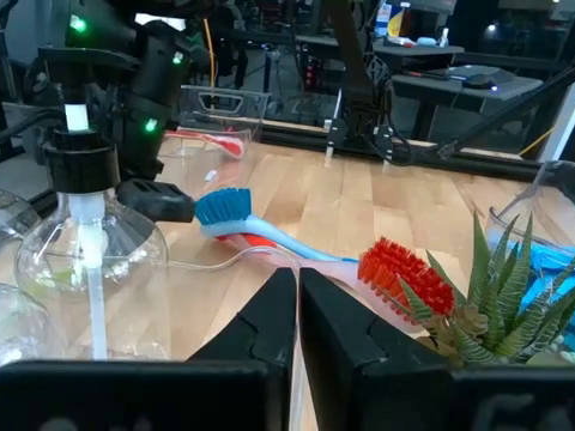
Q: Which one's further back, pixel (157, 250) or the red brush located at (400, 269)? Return JSON.
A: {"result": "red brush located at (400, 269)"}
Q: distance from camera to pixel (532, 331), in centimeters? Return JSON.
A: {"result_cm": 20.9}
Q: What's the depth to pixel (234, 323), in centimeters? Return JSON.
A: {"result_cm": 7.1}
Q: How much larger is the depth of pixel (392, 158) than that of pixel (66, 390), in centimeters? Return JSON.
A: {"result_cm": 70.8}
Q: Please report the distance between the lens and pixel (555, 178). Use centimeters. Return JSON.
A: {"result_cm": 72.6}
Q: I'm checking: pixel (441, 56) further than 280 centimeters from the camera? Return JSON.
A: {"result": false}
Q: How far is pixel (66, 390) away from pixel (392, 158), in centimeters? Return JSON.
A: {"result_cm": 74.9}
